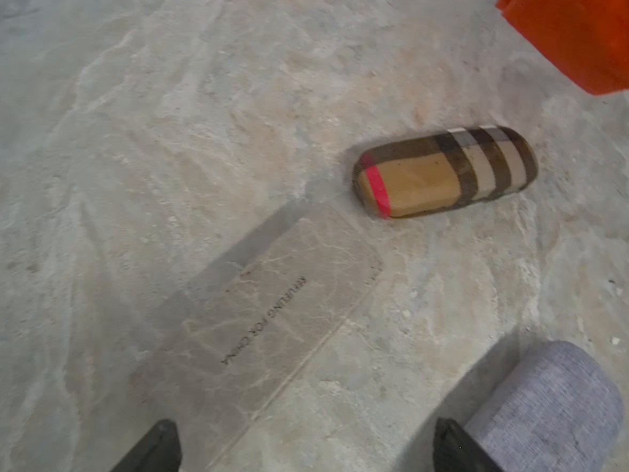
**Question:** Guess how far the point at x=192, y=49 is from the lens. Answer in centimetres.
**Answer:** 32.4 centimetres.

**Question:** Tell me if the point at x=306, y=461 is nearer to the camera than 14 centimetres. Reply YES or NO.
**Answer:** NO

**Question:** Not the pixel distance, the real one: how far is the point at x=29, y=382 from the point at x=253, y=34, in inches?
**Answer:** They're about 12.4 inches apart.

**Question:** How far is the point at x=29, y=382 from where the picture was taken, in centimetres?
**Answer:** The point at x=29, y=382 sits about 21.0 centimetres away.

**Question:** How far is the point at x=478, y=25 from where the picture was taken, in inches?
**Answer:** Depth: 16.0 inches.

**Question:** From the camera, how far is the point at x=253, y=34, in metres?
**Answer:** That's 0.344 metres.

